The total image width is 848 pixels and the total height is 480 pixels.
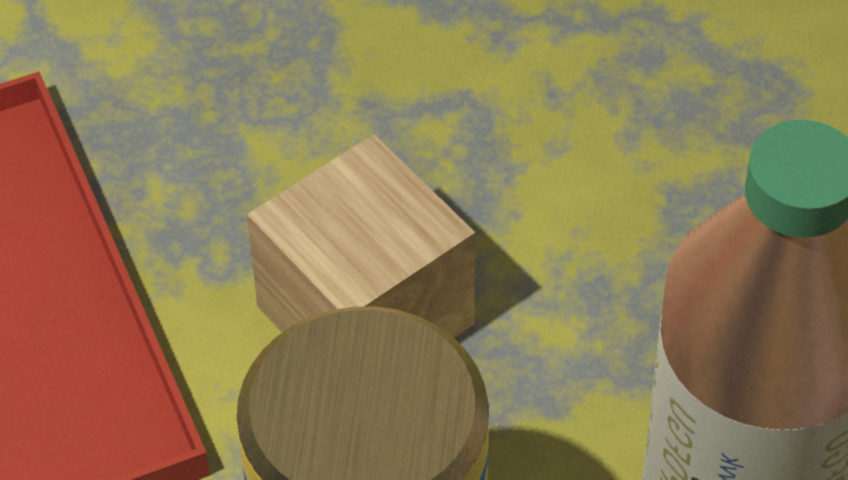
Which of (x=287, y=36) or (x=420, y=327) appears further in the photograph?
(x=287, y=36)

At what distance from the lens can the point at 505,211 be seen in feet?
2.997

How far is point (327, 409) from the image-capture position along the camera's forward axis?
2.410 ft

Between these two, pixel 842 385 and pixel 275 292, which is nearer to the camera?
pixel 842 385

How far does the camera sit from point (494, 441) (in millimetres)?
856

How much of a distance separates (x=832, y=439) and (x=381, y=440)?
13.0 centimetres

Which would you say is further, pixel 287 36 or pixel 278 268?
pixel 287 36

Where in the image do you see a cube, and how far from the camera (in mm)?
(362, 244), 838 mm

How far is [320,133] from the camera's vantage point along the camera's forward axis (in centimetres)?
93.6

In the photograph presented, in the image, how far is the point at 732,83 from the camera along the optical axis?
3.110 ft

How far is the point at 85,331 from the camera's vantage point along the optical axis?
2.890ft

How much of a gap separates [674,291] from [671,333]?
1.2 cm

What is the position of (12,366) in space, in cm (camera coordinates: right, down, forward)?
(-14.2, 4.4, 87.2)

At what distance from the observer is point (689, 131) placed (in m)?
0.935

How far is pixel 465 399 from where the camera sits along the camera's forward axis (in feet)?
2.415

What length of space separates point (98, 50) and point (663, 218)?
0.226 meters

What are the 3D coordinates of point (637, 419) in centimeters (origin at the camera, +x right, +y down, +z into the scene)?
(7.3, 6.1, 86.1)

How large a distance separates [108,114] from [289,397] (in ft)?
0.783
